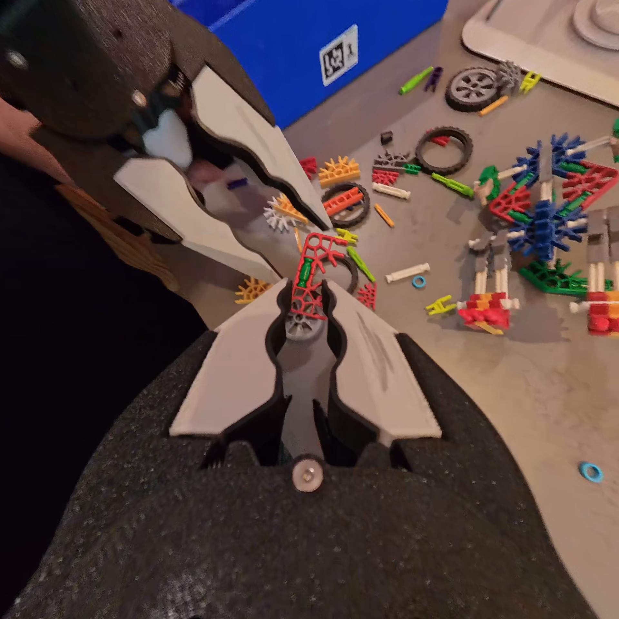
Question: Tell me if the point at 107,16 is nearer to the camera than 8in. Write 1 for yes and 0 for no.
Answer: 1

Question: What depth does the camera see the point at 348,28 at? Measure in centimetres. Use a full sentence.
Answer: From the viewpoint of this photo, the point at 348,28 is 22.7cm away.

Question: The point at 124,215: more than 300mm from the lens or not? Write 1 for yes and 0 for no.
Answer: 0

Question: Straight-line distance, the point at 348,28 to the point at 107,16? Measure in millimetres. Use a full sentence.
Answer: The point at 348,28 and the point at 107,16 sit about 205mm from each other.

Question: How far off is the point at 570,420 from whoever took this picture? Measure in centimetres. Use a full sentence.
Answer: In camera coordinates, the point at 570,420 has a depth of 16.2cm.

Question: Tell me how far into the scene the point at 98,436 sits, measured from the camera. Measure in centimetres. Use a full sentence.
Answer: The point at 98,436 appears at a camera distance of 15.6cm.

